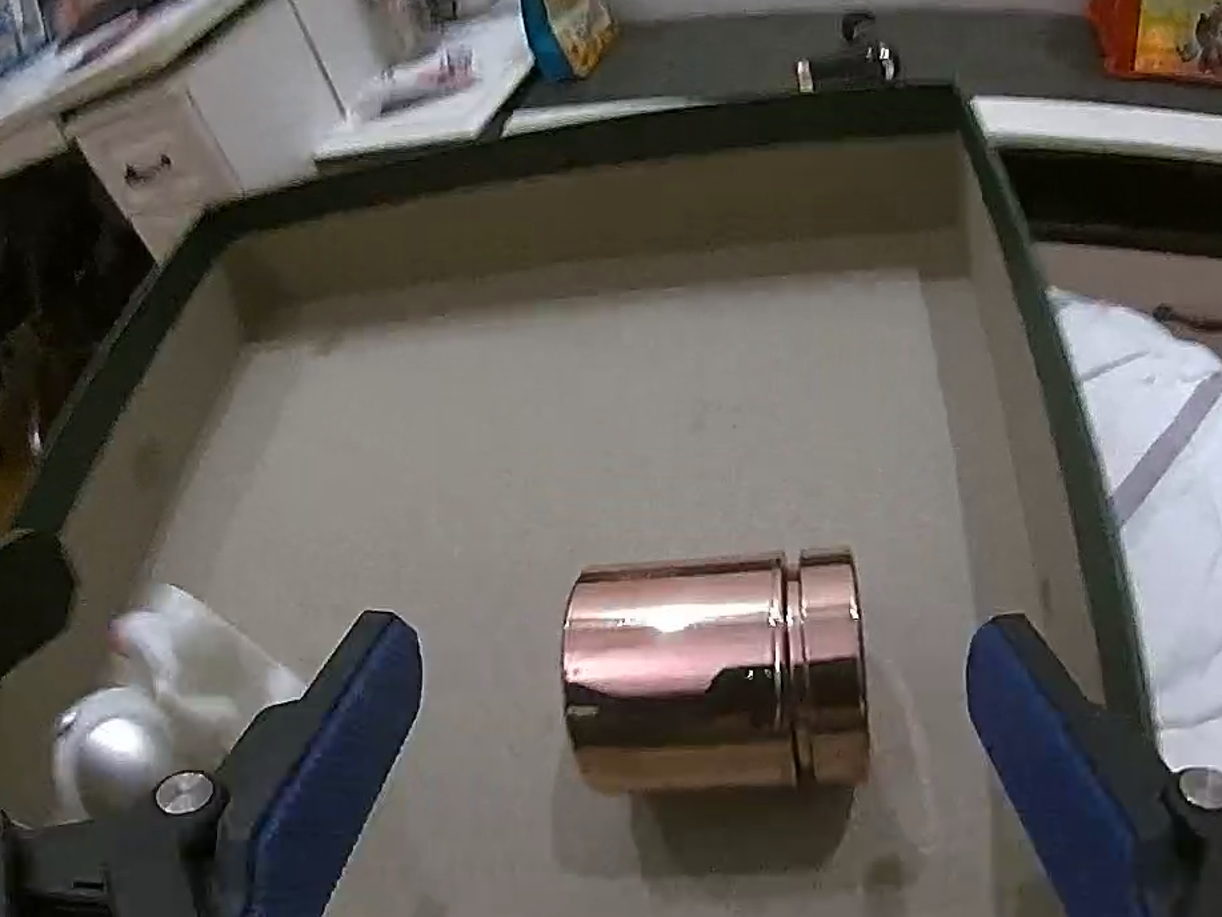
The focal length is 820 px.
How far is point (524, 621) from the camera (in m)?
0.192
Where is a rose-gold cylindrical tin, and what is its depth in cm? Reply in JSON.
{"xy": [720, 677], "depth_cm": 12.6}
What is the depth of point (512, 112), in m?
1.064
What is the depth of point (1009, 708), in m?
0.095
